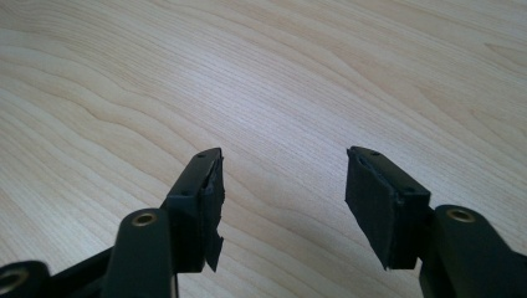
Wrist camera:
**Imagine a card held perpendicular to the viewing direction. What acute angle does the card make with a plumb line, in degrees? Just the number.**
67

